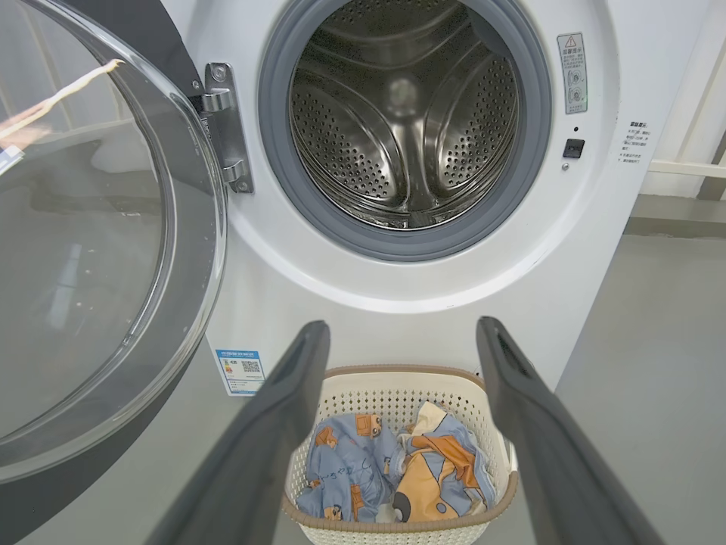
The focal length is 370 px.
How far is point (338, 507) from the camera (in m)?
0.437
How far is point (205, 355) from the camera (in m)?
0.687
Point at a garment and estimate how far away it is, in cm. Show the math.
Position in the image: (355, 455)
Opposite edges: (308, 456), (400, 478)
Apparent span = √((400 - 308)² + (478 - 456)²) = 95 px
Real span ≈ 12.5 cm
Depth = focal length × real span / apparent span = 370 × 12.5 / 95 = 48.7 cm
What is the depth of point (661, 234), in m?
1.307
